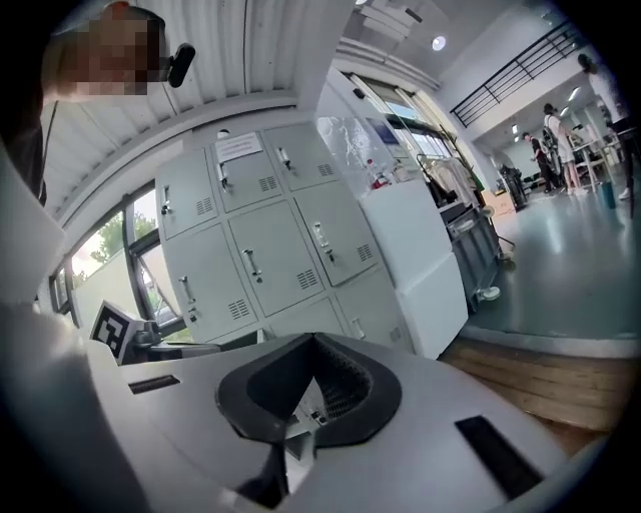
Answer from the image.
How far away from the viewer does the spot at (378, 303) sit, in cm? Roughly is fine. 67 centimeters
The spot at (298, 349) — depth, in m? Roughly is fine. 0.09 meters
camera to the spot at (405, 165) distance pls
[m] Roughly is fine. 1.43 meters
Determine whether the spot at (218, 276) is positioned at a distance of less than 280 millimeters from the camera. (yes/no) no
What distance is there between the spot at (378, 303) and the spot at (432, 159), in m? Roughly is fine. 2.37 meters
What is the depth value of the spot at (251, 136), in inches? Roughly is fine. 24 inches
